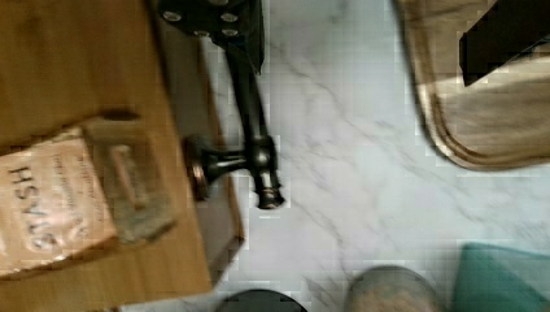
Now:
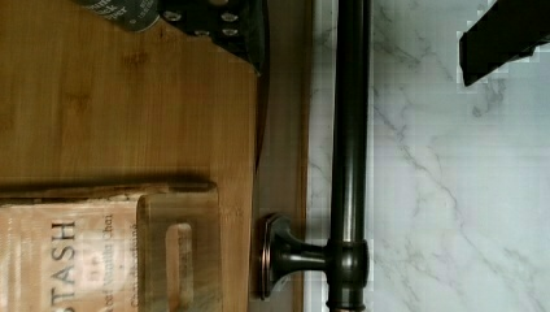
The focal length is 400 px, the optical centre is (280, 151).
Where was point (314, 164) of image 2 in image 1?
[219, 93]
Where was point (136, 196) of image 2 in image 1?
[75, 132]
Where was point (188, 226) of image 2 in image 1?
[127, 147]
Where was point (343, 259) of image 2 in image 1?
[258, 155]
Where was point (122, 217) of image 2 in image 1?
[68, 154]
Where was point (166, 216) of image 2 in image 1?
[107, 139]
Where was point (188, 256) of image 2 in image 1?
[134, 171]
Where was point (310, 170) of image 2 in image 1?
[217, 99]
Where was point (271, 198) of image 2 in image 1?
[188, 121]
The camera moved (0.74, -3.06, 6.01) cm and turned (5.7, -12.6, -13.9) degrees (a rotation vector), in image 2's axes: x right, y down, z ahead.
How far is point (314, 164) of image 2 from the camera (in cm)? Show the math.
In image 1: (219, 93)
Lens distortion: small
Corrected for the turn = (219, 93) rotated by (-5.7, 12.6, 13.9) degrees = (318, 131)
Disparity in y = 131 - 164 = -33 px
Pixels from centre = 131 - 151 = -20 px
Depth = (focal length × move down - pixels from centre × move ahead) / disparity = (400 × (-3.06) - (-20) × 6.01) / (-33) = (-1224 - (-120.2)) / (-33) = -1103.8 / (-33) = 33.4 cm
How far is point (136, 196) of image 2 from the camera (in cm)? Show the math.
In image 1: (75, 132)
Lens distortion: small
Corrected for the turn = (75, 132) rotated by (-5.7, 12.6, 13.9) degrees = (181, 137)
Disparity in y = 137 - 196 = -59 px
Pixels from centre = 137 - 151 = -14 px
Depth = (focal length × move down - pixels from centre × move ahead) / disparity = (400 × (-3.06) - (-14) × 6.01) / (-59) = (-1224 - (-84.14)) / (-59) = -1139.86 / (-59) = 19.3 cm
